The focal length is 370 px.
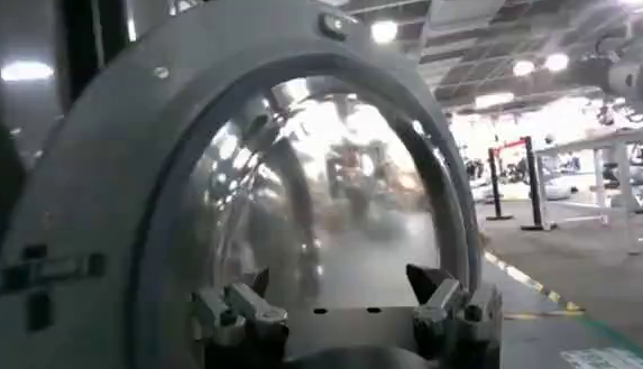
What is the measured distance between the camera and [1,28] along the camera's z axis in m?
0.240

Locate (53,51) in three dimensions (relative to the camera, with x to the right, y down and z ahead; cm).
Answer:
(-20.0, -10.0, 27.8)

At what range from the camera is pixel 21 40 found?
0.829 feet

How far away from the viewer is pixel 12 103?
239mm

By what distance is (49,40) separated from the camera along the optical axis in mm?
275

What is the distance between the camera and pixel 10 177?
0.227 metres

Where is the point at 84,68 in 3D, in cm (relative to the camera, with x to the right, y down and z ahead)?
(-19.8, -9.7, 31.1)

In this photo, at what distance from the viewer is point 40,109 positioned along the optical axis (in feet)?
0.852

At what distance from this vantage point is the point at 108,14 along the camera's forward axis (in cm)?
35.5

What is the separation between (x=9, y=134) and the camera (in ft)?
0.763
